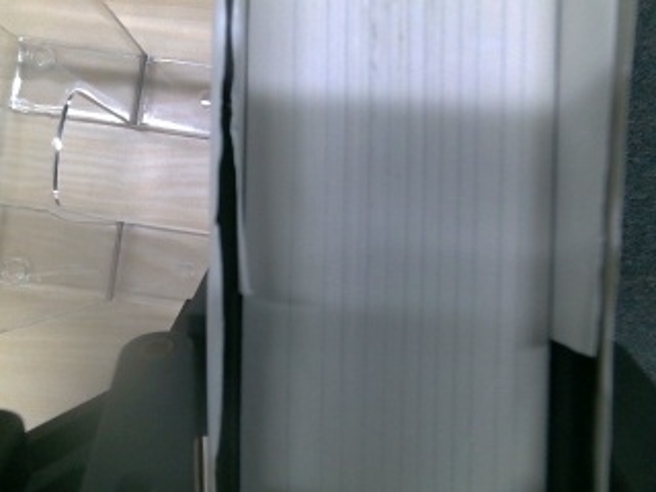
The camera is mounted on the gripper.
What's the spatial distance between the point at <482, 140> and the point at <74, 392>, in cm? 27.6
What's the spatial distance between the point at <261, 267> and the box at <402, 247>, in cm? 2.1
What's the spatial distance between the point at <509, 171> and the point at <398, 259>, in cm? 2.0
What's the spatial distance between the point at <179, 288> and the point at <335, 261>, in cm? 21.0
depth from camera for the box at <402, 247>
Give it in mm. 66
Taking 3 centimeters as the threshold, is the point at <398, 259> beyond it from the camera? Yes.
